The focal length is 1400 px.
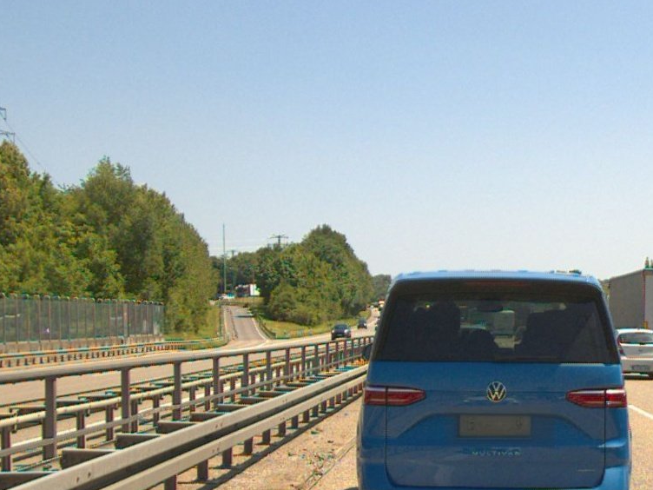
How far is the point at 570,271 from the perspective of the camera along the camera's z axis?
30.8ft

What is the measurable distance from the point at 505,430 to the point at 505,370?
374 mm

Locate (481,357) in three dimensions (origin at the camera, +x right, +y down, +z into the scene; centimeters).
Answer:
(100, 70, 905)

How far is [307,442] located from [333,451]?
107cm

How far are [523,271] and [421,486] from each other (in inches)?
60.4

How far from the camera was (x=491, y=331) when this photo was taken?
9.59 metres

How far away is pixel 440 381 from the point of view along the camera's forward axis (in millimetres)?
9090

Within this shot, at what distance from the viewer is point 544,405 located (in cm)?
903

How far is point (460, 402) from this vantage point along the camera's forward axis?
9.07 m

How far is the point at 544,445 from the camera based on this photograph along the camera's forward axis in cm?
903

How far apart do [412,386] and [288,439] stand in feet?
29.0

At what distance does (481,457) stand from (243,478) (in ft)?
15.7

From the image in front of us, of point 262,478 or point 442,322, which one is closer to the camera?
point 442,322

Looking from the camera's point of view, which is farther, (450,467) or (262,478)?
(262,478)

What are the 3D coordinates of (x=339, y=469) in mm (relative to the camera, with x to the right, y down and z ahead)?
(138, 2261, 14828)

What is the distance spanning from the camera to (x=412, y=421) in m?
9.09

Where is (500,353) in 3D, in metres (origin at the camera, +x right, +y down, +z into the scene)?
(1.13, 0.67, 9.09)

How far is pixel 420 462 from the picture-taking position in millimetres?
9106

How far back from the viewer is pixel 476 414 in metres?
9.09

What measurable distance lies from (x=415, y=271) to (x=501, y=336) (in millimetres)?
723
